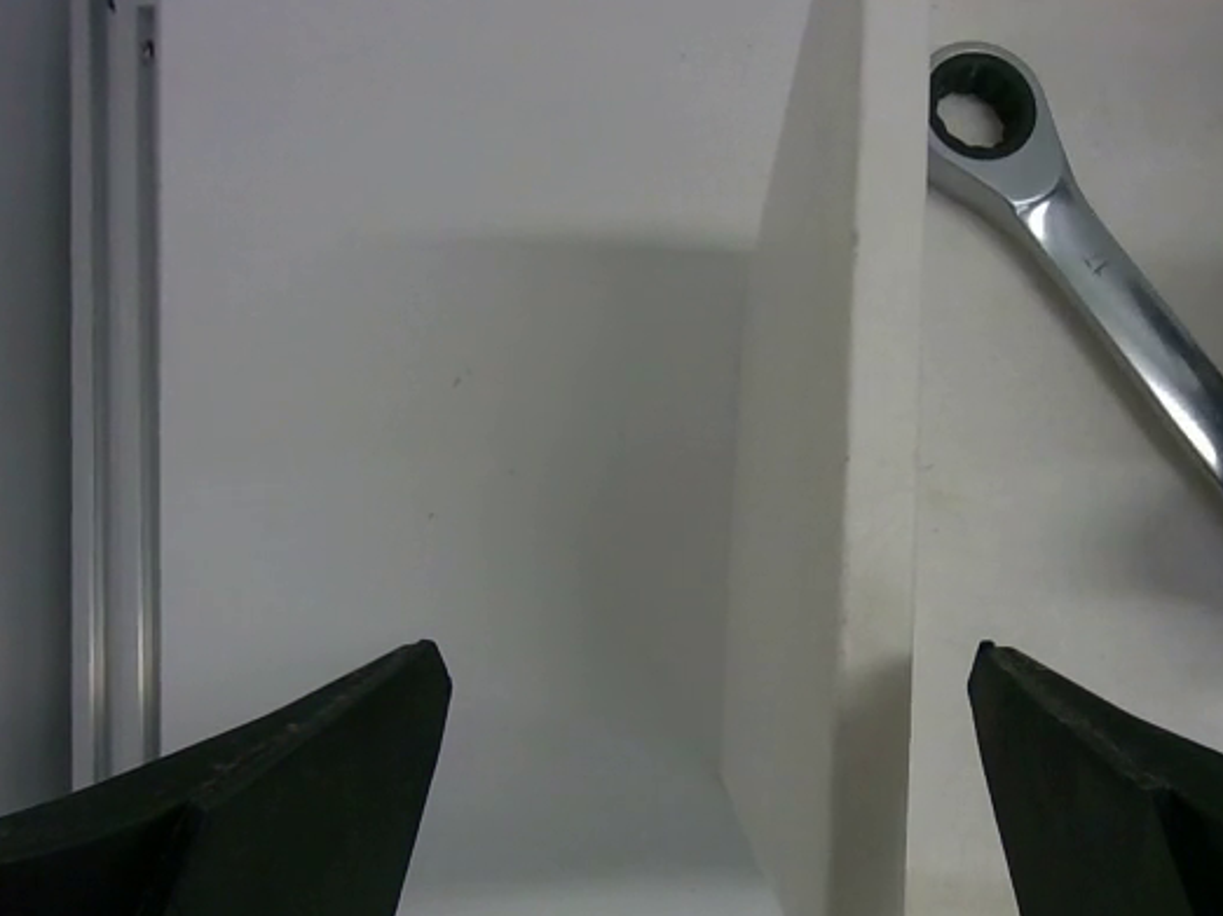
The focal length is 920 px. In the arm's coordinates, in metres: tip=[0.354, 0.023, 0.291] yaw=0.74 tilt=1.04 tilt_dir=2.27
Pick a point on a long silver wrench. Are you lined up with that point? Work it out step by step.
Long silver wrench: pixel (1015, 181)
Where the gripper would land, going straight down: (684, 692)
Error right in the picture ≈ 0.069 m
Error up in the picture ≈ 0.109 m
Picture right, in the arm's axes = (cos(yaw), sin(yaw)) = (cos(0.74), sin(0.74)) = (0.738, 0.674)
Picture up, in the arm's axes = (-sin(yaw), cos(yaw)) = (-0.674, 0.738)
Move = error right × picture right + error up × picture up = 0.069 × (0.738, 0.674) + 0.109 × (-0.674, 0.738) = (-0.023, 0.127) m
New position = tip + move = (0.354, 0.023) + (-0.023, 0.127) = (0.331, 0.150) m
Distance to move = √((-0.023)² + 0.127²) = 0.129 m
Lined up (within 0.02 m)? 0.129 ≥ 0.02, so no
